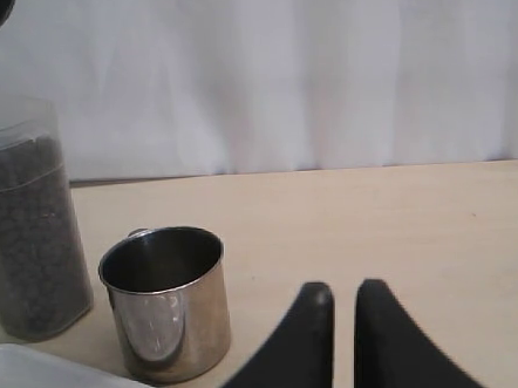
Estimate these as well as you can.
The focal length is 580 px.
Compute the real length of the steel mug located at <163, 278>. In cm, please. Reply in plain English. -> Lengthwise, the steel mug located at <163, 278> comes in at around 11 centimeters.
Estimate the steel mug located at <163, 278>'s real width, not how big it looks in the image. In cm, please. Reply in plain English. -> To grasp the steel mug located at <163, 278>, the gripper must open about 8 centimeters.
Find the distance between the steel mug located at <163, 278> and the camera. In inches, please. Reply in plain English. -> Relative to the camera, the steel mug located at <163, 278> sits at a depth of 17 inches.
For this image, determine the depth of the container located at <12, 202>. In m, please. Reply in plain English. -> The container located at <12, 202> sits 0.40 meters from the camera.
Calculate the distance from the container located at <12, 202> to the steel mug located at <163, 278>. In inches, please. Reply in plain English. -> In the real scene, the container located at <12, 202> and the steel mug located at <163, 278> are separated by 5 inches, point to point.
